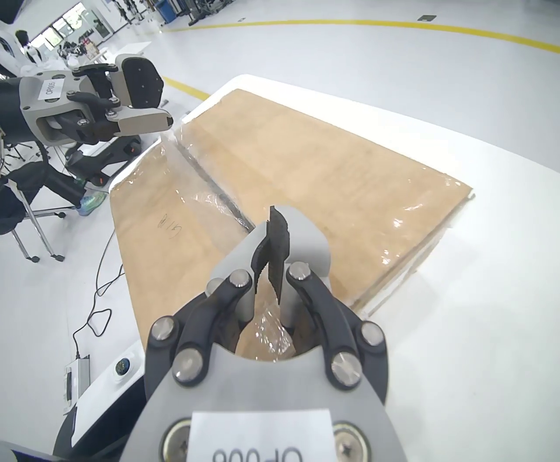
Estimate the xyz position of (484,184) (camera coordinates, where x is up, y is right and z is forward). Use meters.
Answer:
(0.056, 0.300, 0.262)

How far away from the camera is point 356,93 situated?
1351 mm

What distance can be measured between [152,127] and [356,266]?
0.769ft

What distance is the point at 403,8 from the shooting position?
164.4 centimetres

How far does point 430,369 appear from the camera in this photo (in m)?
0.204

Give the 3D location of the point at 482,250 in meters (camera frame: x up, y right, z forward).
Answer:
(-0.031, 0.260, 0.232)

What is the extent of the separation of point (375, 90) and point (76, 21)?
6753 millimetres

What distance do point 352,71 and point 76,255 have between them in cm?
256.3

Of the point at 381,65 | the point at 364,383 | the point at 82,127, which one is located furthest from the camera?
the point at 381,65

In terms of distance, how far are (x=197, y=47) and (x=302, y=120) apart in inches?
165.03

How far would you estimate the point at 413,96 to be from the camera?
116.7 centimetres

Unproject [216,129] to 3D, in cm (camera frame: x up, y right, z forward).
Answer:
(12.0, -6.6, 26.1)

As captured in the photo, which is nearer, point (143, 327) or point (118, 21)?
point (143, 327)

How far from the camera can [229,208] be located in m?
0.180

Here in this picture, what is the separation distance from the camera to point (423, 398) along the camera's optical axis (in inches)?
7.70

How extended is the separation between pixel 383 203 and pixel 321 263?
0.075 meters

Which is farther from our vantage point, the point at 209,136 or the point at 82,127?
the point at 209,136

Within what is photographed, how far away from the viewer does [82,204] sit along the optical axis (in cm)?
180.6

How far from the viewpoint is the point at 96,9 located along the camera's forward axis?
4144 mm

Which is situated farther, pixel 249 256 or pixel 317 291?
pixel 249 256

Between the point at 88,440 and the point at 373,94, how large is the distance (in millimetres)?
2061

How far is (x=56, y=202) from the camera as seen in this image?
6.606 feet

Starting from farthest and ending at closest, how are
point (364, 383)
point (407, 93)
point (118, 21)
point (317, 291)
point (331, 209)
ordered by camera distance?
1. point (118, 21)
2. point (407, 93)
3. point (331, 209)
4. point (317, 291)
5. point (364, 383)
